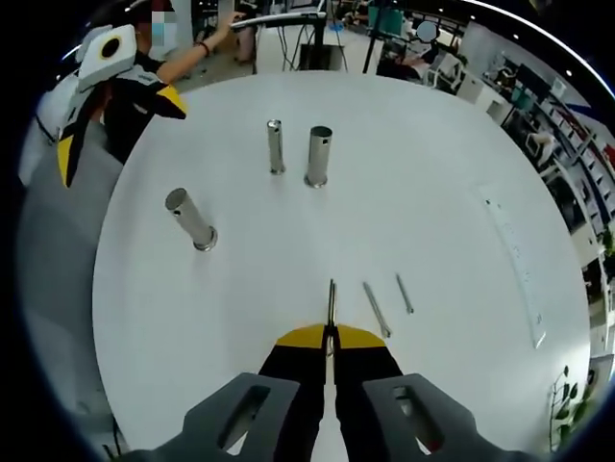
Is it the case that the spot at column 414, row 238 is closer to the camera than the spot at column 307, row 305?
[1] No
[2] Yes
[1] No
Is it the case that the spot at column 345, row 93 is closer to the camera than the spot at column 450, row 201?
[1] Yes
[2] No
[2] No
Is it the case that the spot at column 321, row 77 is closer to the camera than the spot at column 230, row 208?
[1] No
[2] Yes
[1] No
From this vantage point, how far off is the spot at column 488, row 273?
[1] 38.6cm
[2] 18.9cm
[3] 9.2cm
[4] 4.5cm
[2] 18.9cm
